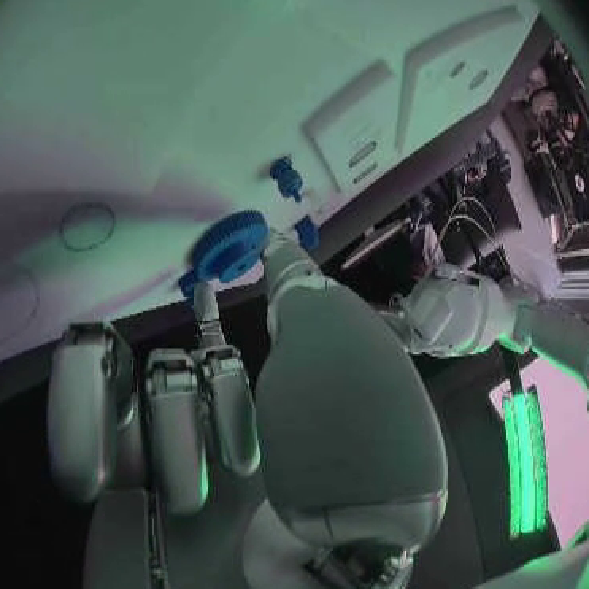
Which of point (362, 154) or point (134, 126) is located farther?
point (362, 154)

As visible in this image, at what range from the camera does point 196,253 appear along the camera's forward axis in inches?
5.37

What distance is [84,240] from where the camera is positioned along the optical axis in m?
0.062

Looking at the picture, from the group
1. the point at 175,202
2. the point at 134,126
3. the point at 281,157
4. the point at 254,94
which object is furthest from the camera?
the point at 281,157

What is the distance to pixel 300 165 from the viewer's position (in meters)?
0.132

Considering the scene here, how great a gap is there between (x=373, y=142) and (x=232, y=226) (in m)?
0.114

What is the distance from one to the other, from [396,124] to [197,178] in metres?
0.142

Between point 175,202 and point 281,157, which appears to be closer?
point 175,202

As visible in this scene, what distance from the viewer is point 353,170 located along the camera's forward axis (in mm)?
167

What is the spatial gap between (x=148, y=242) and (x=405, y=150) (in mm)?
240

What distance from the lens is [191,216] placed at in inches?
4.20

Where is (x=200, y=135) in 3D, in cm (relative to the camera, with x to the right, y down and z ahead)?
(-3.3, -4.9, 6.9)

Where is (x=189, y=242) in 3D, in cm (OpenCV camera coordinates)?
(-6.6, -2.8, 12.6)

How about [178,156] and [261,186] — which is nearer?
[178,156]

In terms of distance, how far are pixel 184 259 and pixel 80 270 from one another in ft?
0.240

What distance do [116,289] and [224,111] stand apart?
0.105m

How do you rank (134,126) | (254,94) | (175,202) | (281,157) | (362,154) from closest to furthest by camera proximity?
1. (134,126)
2. (254,94)
3. (175,202)
4. (281,157)
5. (362,154)

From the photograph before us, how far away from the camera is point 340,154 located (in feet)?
0.436

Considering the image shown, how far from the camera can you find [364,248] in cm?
162.1

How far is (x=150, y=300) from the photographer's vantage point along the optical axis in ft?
0.487

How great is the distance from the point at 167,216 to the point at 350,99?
4.05 inches

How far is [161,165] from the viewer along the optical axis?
0.067m

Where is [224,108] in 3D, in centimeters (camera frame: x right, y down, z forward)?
(-2.3, -5.5, 6.6)
